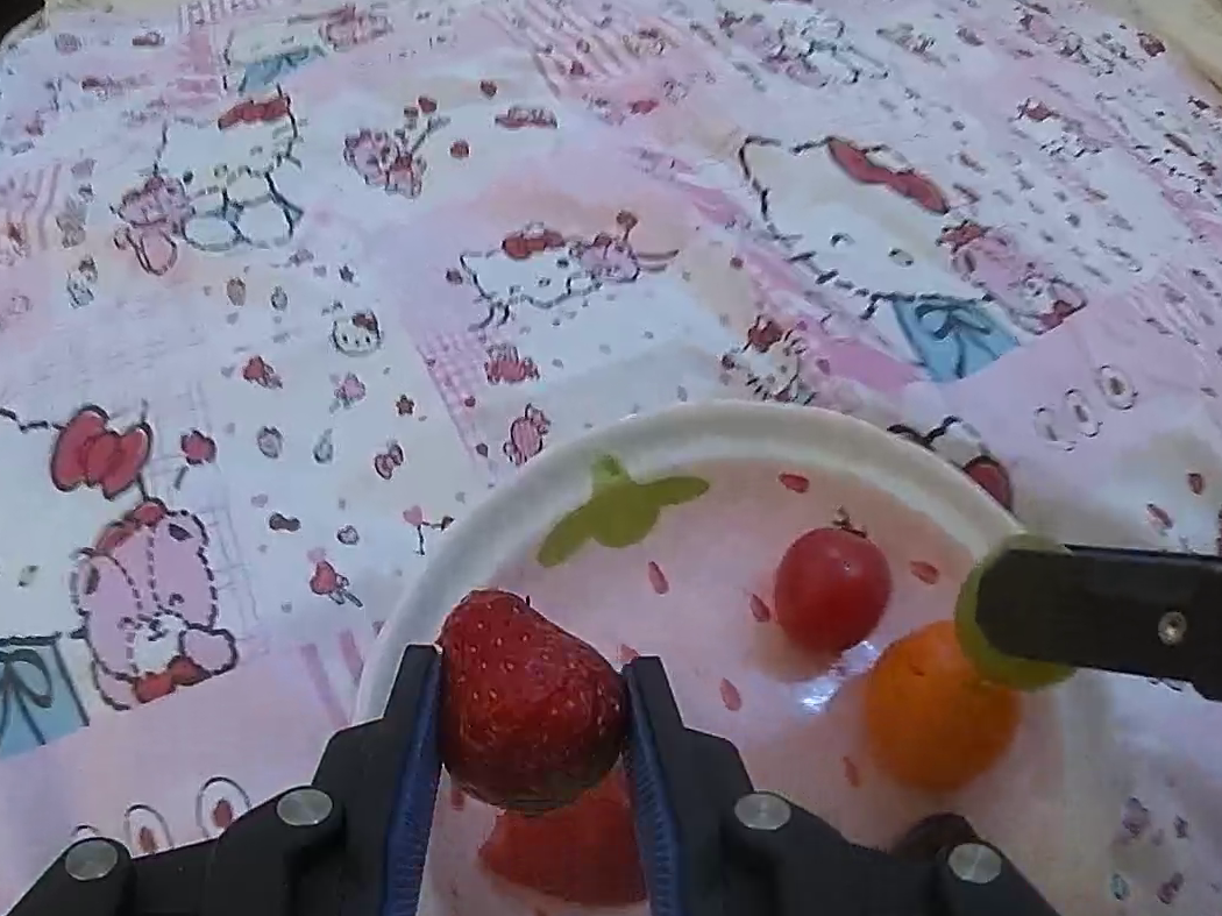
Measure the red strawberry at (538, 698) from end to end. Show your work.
Physical size ≈ 2.8 cm
Edges: (443, 701), (624, 697)
Size in pixels = √((624 − 443)² + (701 − 697)²) = 181 px
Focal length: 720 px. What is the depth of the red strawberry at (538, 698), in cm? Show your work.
Distance from the camera = focal length × physical size ÷ size in pixels = 720 × 2.8 ÷ 181 = 11.1 cm
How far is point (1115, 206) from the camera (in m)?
0.251
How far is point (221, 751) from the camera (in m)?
0.155
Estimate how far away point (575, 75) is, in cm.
31.1
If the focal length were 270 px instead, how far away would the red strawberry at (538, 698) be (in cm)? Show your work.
Distance from the camera = focal length × physical size ÷ size in pixels = 270 × 2.8 ÷ 181 = 4.2 cm
